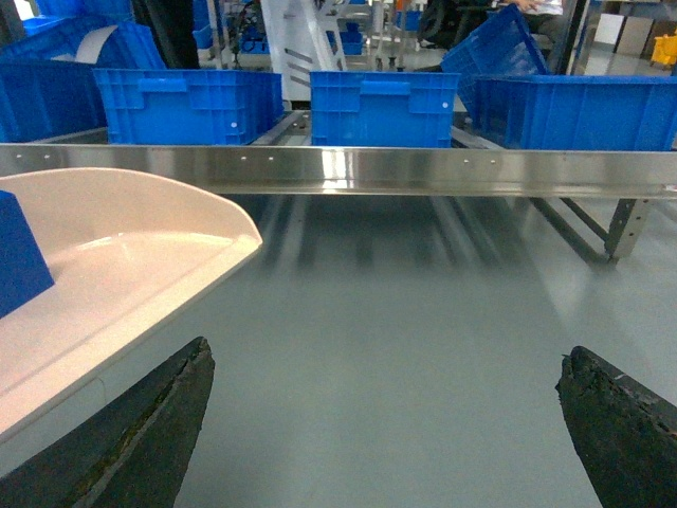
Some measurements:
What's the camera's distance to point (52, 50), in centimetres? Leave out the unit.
129
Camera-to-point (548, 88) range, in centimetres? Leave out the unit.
87
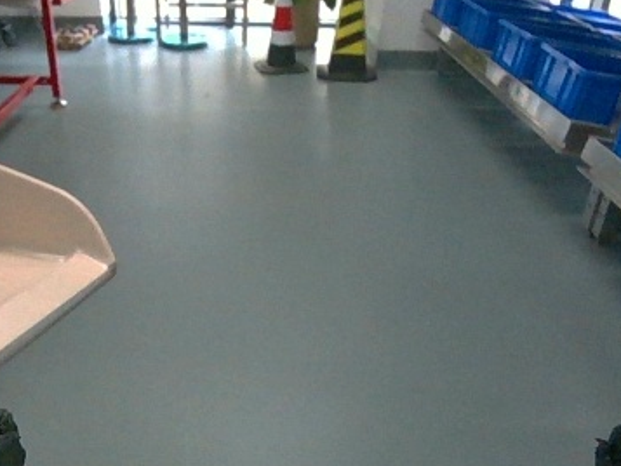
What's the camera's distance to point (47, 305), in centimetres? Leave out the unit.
26
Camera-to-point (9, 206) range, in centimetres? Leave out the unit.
31
